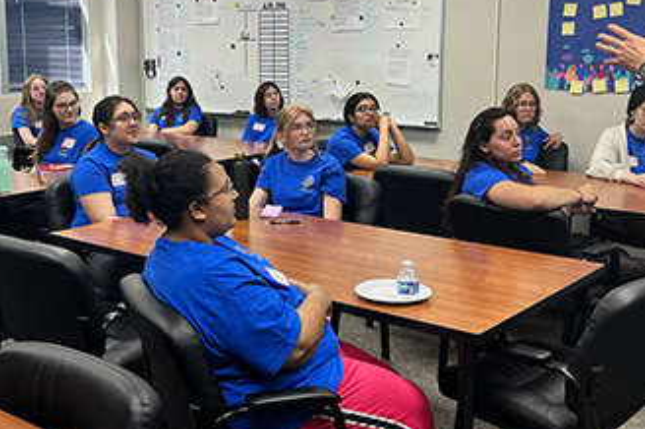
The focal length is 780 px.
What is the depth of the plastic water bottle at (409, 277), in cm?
221.5
